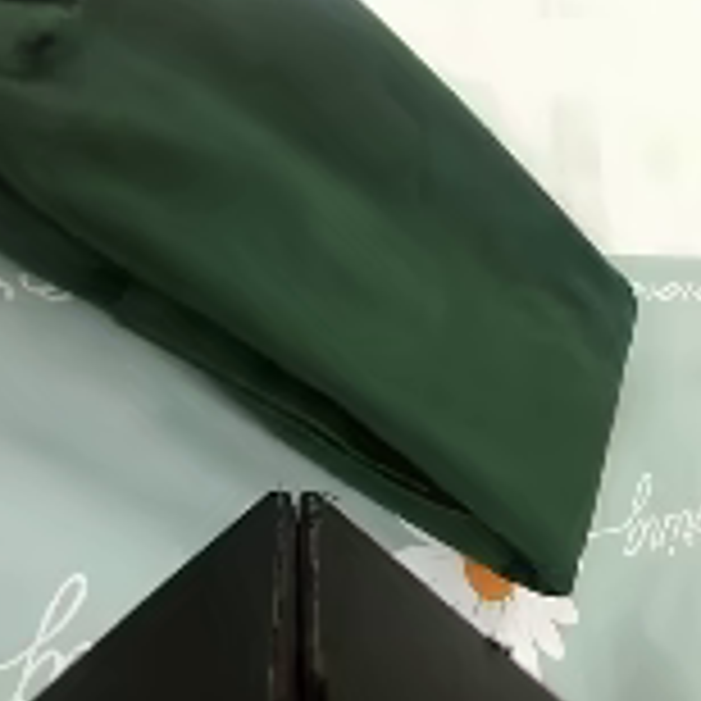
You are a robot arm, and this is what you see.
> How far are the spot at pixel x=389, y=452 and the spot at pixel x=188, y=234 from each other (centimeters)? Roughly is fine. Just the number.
12
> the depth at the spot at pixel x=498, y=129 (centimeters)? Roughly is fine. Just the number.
50
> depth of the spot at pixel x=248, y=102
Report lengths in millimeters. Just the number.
386
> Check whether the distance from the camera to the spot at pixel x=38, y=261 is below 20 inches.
Yes
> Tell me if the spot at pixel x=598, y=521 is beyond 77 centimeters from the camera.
No
